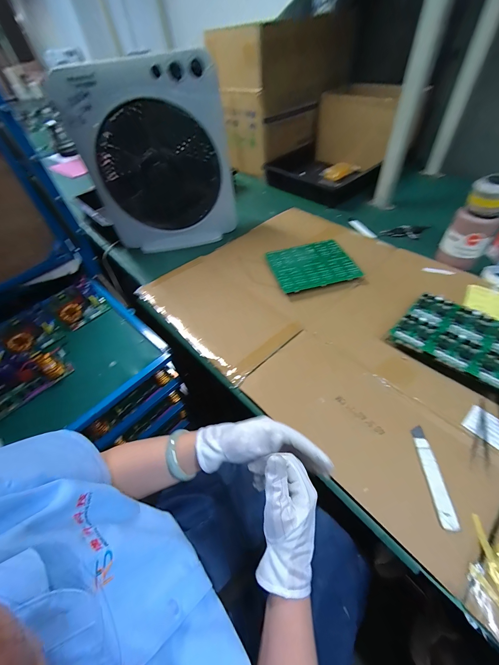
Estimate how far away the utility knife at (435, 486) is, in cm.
39.7
